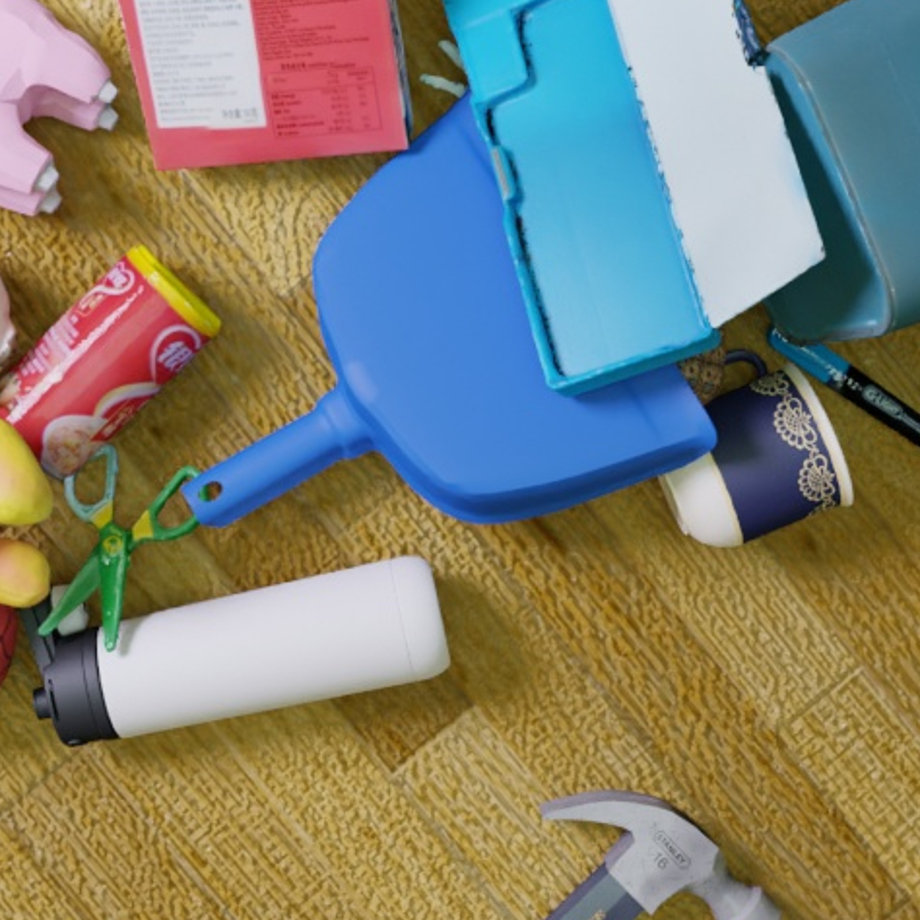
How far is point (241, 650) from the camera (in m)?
0.958
